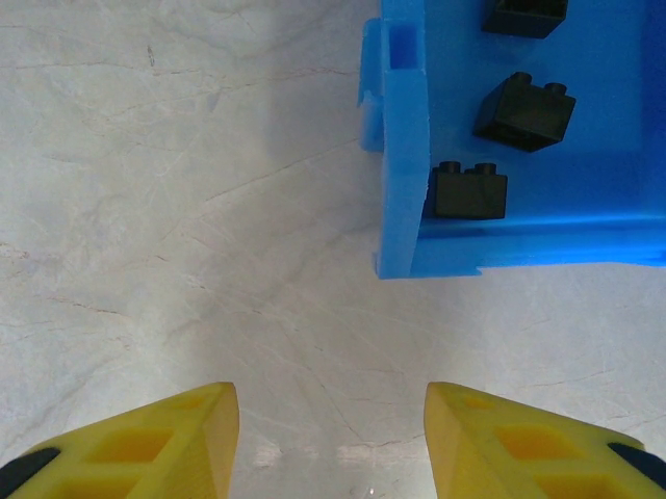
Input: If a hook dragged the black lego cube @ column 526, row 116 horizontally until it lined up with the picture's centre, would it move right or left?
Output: left
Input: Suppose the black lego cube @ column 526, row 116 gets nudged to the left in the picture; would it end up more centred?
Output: yes
